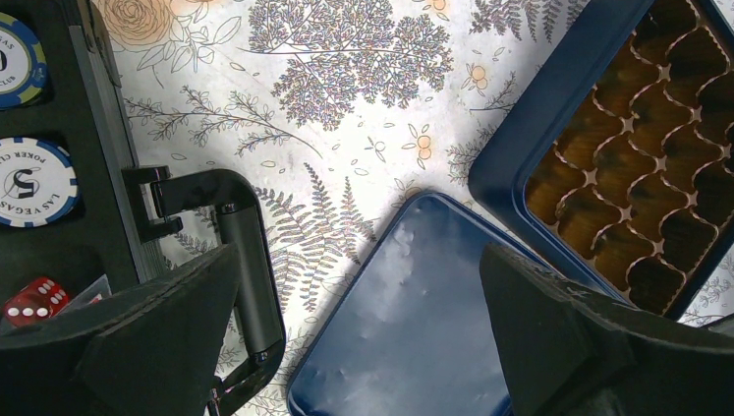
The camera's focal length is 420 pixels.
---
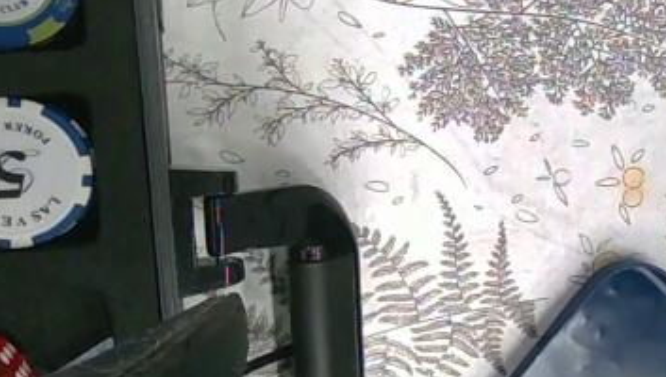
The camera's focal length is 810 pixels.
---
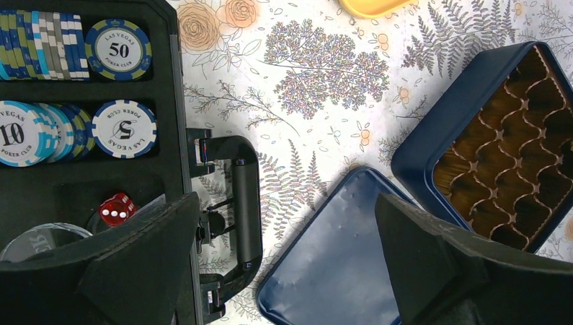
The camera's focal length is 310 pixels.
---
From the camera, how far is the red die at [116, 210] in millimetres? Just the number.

215

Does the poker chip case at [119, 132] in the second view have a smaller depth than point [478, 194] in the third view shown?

yep

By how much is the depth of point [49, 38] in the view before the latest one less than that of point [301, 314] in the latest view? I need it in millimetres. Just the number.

96

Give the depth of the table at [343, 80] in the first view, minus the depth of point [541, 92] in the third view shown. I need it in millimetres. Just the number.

-59

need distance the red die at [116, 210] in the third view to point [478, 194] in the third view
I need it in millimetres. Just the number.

342

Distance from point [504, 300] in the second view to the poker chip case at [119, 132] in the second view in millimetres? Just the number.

156

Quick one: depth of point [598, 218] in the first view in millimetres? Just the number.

302

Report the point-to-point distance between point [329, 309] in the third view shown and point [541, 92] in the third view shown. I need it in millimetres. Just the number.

329

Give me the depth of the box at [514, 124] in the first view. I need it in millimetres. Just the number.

287

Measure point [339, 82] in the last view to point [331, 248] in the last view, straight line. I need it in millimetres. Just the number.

171

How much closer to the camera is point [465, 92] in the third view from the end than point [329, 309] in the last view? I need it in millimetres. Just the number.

49

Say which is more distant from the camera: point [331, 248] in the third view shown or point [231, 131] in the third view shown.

point [331, 248] in the third view shown

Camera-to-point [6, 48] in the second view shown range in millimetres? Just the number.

230

